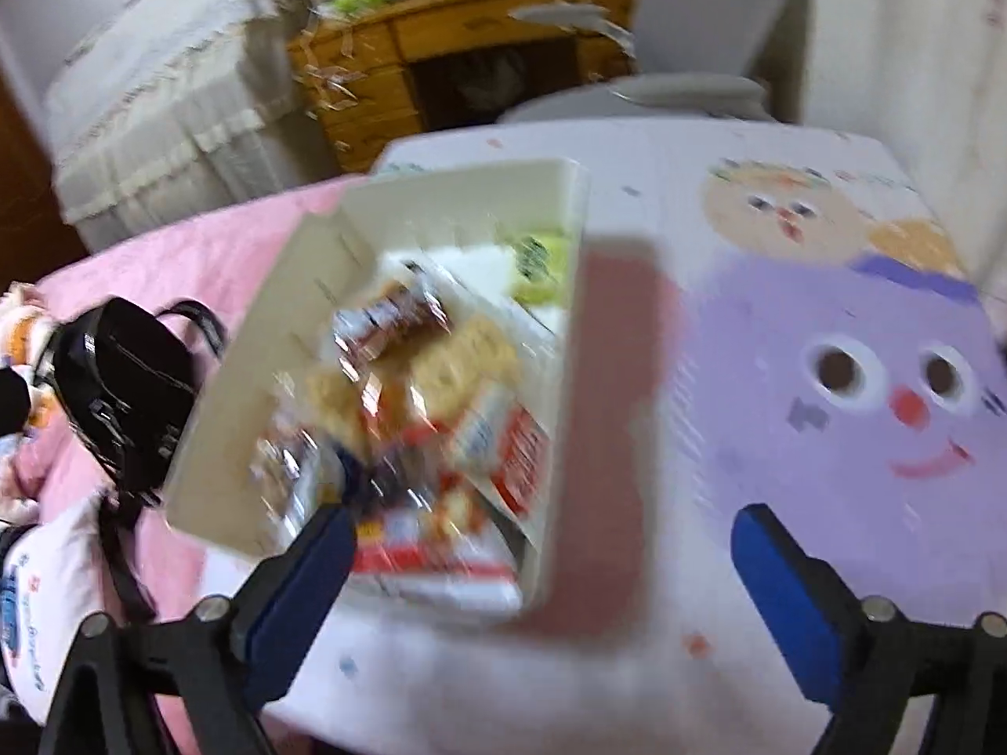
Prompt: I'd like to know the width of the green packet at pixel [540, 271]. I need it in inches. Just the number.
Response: 1.7

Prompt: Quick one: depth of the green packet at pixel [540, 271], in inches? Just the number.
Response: 15.1

